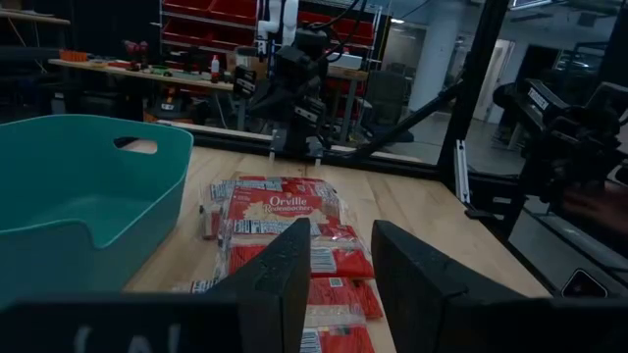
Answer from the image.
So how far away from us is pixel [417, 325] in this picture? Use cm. 7.0 centimetres
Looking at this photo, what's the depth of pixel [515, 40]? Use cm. 477.0 centimetres
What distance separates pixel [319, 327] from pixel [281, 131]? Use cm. 54.1 centimetres
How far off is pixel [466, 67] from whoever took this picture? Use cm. 71.9 centimetres
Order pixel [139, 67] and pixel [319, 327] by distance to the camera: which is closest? pixel [319, 327]
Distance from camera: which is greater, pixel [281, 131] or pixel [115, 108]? pixel [115, 108]
